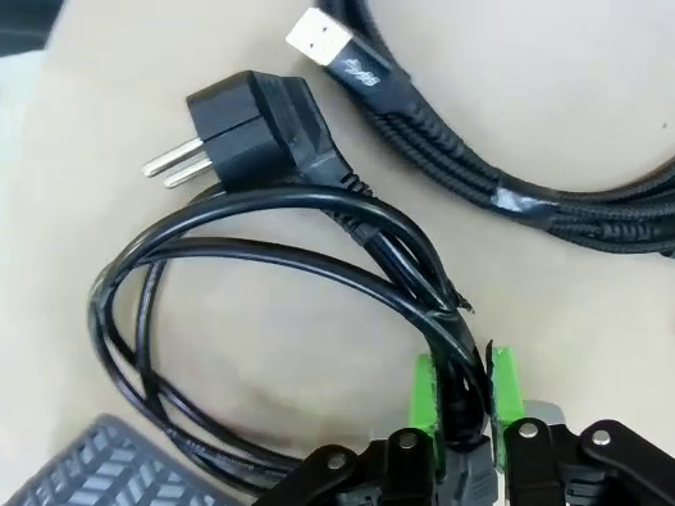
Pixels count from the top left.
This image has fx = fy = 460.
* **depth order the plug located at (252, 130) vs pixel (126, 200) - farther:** Pixel (126, 200)
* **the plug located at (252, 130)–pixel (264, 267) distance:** 64mm
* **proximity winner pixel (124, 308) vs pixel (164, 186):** Pixel (164, 186)
